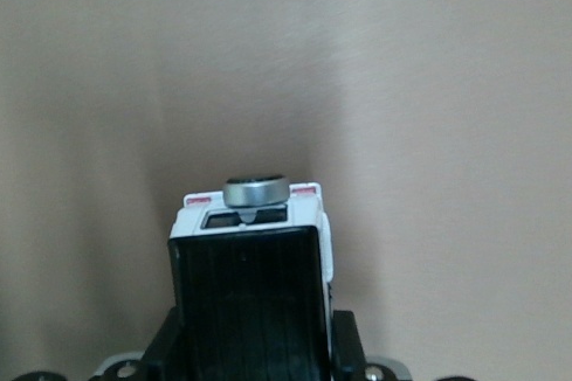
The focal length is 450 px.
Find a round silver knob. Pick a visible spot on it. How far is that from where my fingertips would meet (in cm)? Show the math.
Where the fingertips would meet: at (265, 335), depth ~ 16.4 cm
Round silver knob: at (254, 189), depth ~ 13.9 cm
Ahead = object depth - fingertip depth = 13.9 - 16.4 = -2.5 cm
Right of the fingertips ~ -0.2 cm
Down from the fingertips ~ -5.4 cm
Distance = sqrt(ahead**2 + right**2 + down**2) = sqrt((-2.5)**2 + (-0.2)**2 + (-5.4)**2) = 6.0 cm
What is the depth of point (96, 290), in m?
0.18
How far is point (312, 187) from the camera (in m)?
0.17
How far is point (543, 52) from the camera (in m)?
0.19
